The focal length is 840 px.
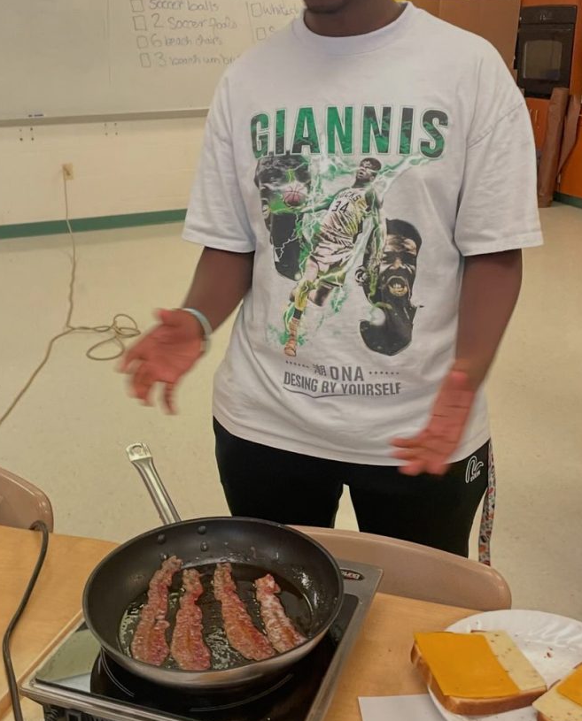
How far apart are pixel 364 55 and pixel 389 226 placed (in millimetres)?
233

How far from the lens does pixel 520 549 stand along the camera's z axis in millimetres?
2323

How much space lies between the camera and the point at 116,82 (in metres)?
5.53

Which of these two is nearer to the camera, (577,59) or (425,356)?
(425,356)

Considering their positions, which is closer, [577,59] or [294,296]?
[294,296]

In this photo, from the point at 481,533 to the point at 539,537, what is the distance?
110 centimetres

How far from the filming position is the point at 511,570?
2229mm

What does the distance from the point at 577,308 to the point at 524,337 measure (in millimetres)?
522

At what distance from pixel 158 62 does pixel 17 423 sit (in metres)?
3.35

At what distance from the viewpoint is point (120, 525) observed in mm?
2435

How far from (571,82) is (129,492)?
4922mm

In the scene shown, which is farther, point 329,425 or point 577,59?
point 577,59

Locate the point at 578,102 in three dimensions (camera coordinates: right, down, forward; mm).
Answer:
(2084, -1879, 6065)

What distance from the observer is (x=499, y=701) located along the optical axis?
0.82 metres

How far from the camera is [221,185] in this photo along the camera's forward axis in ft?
3.98

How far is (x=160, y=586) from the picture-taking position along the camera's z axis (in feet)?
3.03

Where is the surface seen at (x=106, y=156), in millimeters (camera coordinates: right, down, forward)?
(-1258, -1397, 5697)

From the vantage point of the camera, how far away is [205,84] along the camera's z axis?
226 inches

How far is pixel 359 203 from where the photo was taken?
3.64ft

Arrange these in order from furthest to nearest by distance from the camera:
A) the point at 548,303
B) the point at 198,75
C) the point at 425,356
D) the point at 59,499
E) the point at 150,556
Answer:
the point at 198,75, the point at 548,303, the point at 59,499, the point at 425,356, the point at 150,556

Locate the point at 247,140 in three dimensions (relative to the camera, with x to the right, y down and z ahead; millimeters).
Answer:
(-60, -307, 1162)

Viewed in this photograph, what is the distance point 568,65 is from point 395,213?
5.63 metres

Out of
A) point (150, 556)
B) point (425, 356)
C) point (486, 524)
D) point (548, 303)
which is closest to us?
point (150, 556)
